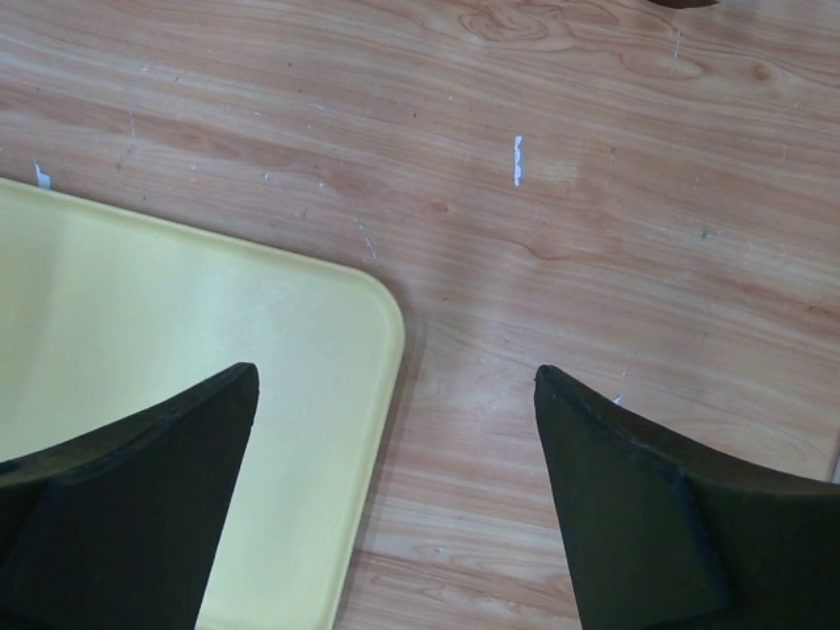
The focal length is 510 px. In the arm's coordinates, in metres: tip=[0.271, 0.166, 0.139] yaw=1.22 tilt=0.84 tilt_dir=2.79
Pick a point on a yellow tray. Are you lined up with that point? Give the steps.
Yellow tray: pixel (126, 307)
Going straight down, the gripper lands at: (403, 344)
Gap right in the picture: about -0.148 m
Gap up in the picture: about 0.018 m
Picture right, in the arm's axes = (cos(yaw), sin(yaw)) = (cos(1.22), sin(1.22)) = (0.344, 0.939)
Picture up, in the arm's axes = (-sin(yaw), cos(yaw)) = (-0.939, 0.344)
Move = gap right * picture right + gap up * picture up = -0.148 * (0.344, 0.939) + 0.018 * (-0.939, 0.344) = (-0.068, -0.133) m
Target = tip + move = (0.271, 0.166) + (-0.068, -0.133) = (0.203, 0.033) m
Distance to move = sqrt((-0.068)^2 + (-0.133)^2) = 0.149 m
Lined up (within 0.02 m)? 0.149 >= 0.02, so no
